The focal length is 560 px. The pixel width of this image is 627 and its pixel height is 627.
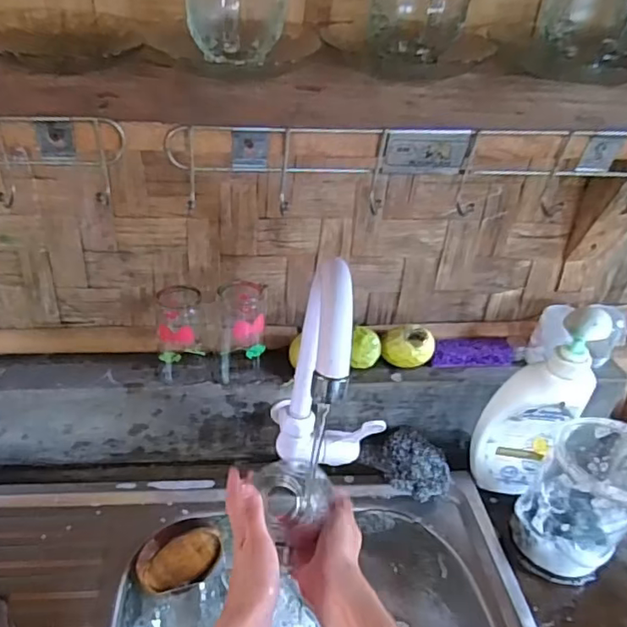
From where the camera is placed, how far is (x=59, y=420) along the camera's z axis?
2.023 feet

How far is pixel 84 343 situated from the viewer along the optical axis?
2.131 ft

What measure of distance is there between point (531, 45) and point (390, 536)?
0.519 metres

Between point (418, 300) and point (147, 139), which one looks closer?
point (147, 139)

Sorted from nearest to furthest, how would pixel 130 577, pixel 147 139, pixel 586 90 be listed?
pixel 147 139
pixel 586 90
pixel 130 577

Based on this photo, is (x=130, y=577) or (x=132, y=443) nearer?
(x=130, y=577)

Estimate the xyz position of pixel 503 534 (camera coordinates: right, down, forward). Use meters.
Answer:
(0.209, 0.251, 0.631)

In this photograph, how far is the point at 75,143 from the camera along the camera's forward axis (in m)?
0.374

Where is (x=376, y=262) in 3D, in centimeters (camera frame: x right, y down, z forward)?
(6.8, -5.4, 67.7)

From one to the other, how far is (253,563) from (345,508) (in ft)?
0.390

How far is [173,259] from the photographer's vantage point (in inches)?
25.16

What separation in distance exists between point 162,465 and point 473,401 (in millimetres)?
391

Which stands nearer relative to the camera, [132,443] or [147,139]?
[147,139]

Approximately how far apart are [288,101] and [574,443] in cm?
45.6

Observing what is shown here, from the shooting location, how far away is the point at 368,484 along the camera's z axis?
66.8cm

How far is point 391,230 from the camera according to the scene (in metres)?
0.664

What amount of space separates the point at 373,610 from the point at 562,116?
387 millimetres

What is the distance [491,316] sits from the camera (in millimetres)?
729

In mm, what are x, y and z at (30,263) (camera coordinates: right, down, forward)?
(-328, -56, 612)

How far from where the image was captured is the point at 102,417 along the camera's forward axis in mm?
626

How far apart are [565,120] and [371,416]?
0.368 metres

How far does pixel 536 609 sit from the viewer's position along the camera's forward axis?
0.564m

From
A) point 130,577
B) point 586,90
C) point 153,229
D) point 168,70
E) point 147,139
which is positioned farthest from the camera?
point 153,229
